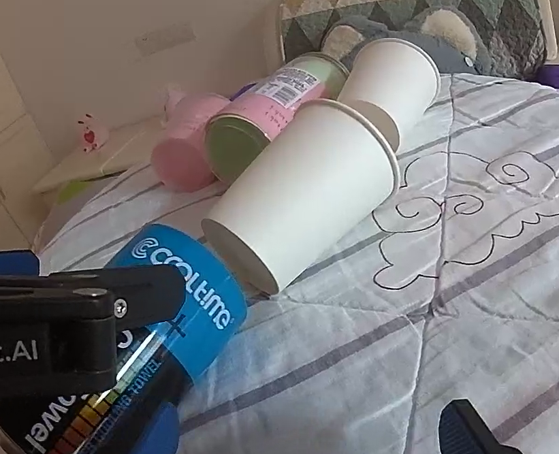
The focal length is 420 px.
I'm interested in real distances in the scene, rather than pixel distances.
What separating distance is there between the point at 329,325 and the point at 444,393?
0.204 ft

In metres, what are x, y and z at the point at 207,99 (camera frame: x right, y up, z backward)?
(-0.062, 0.111, -0.348)

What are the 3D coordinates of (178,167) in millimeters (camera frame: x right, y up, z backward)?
(-81, 49, -330)

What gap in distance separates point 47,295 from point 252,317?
0.137m

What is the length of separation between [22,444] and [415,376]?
146 mm

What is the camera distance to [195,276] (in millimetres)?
162

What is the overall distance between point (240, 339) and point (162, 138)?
0.196 m

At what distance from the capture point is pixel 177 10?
129.1 centimetres

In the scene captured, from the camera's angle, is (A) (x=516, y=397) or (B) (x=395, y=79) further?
(B) (x=395, y=79)

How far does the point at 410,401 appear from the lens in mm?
138

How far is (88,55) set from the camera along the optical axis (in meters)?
1.506

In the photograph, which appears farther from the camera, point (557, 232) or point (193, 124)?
point (193, 124)

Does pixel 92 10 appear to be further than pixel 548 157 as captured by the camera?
Yes

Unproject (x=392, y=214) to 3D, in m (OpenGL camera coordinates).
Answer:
(0.064, 0.008, -0.235)

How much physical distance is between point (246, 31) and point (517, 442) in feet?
4.505

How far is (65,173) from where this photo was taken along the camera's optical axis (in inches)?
58.05

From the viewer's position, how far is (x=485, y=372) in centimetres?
13.6

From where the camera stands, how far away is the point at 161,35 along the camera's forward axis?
1.367 metres

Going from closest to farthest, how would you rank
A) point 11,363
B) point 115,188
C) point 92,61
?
point 11,363, point 115,188, point 92,61

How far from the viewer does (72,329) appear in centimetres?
7.1

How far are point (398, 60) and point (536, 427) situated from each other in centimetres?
26.3

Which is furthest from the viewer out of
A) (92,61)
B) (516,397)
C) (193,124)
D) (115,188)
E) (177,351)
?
(92,61)

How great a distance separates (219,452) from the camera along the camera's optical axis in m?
0.144
